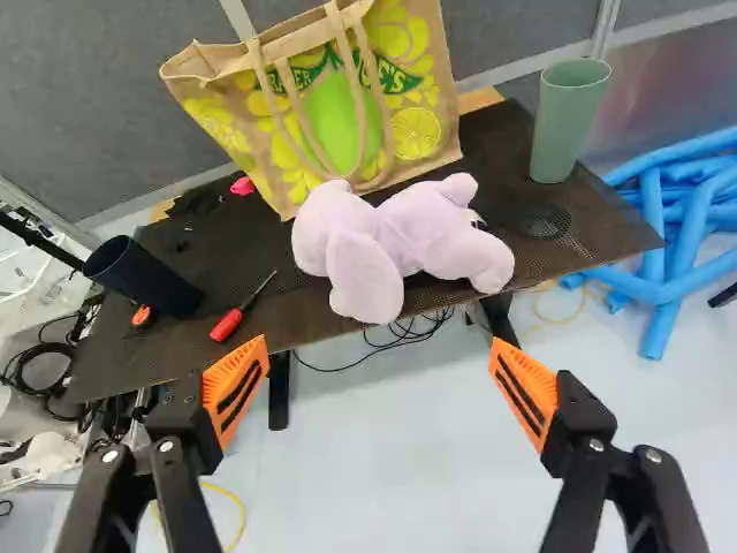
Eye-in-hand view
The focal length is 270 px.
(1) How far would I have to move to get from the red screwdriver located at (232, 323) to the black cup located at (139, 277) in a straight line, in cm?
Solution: Around 16.2 cm.
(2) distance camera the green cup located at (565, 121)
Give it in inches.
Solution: 15.9 in from the camera.
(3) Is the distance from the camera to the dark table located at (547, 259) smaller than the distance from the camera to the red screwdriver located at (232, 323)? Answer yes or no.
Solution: yes
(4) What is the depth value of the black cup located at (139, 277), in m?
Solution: Depth: 0.454 m.
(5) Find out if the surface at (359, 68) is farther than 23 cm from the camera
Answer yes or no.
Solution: yes
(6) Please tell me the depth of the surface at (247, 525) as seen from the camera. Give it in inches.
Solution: 35.8 in.
